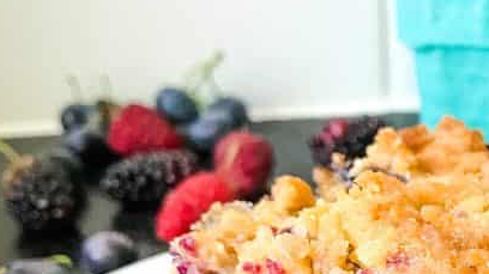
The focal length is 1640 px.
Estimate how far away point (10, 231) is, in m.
0.369
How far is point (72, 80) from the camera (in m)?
0.413
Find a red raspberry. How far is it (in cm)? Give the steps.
Location: (189, 204)
Opposite edges: (155, 231), (222, 176)
Span in pixels = sqrt((222 - 155)^2 + (231 - 176)^2) = 87 px
True span ≈ 1.8 cm
Depth = focal length * true span / span in pixels = 1640 * 1.8 / 87 = 33.9 cm
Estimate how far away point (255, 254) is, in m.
0.241
